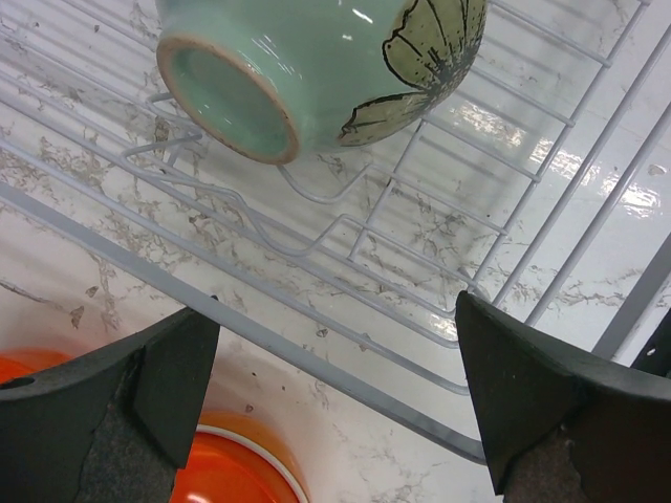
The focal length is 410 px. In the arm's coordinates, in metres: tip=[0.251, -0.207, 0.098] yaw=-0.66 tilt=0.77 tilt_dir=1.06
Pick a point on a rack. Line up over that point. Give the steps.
Rack: pixel (316, 256)
Spot straight below the gripper: (360, 266)
Offset right in the image ≈ -0.026 m
Offset up in the image ≈ 0.006 m
Image right, in the arm's axes = (cos(yaw), sin(yaw)) = (cos(-0.66), sin(-0.66)) = (0.790, -0.613)
Image up, in the arm's axes = (-sin(yaw), cos(yaw)) = (0.613, 0.790)
Move = offset right × image right + offset up × image up = -0.026 × (0.790, -0.613) + 0.006 × (0.613, 0.790) = (-0.017, 0.021) m
New position = tip + move = (0.251, -0.207) + (-0.017, 0.021) = (0.234, -0.186) m
Distance to move = √((-0.017)² + 0.021²) = 0.027 m
Lined up already (within 0.02 m)? 0.027 ≥ 0.02, so no
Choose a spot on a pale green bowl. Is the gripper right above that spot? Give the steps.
Pale green bowl: pixel (285, 79)
Spot straight below the gripper: (360, 266)
Offset right in the image ≈ -0.008 m
Offset up in the image ≈ 0.069 m
Image right, in the arm's axes = (cos(yaw), sin(yaw)) = (cos(-0.66), sin(-0.66)) = (0.790, -0.613)
Image up, in the arm's axes = (-sin(yaw), cos(yaw)) = (0.613, 0.790)
Move = offset right × image right + offset up × image up = -0.008 × (0.790, -0.613) + 0.069 × (0.613, 0.790) = (0.036, 0.059) m
New position = tip + move = (0.251, -0.207) + (0.036, 0.059) = (0.287, -0.148) m
Distance to move = √(0.036² + 0.059²) = 0.069 m
Lined up (within 0.02 m)? 0.069 ≥ 0.02, so no
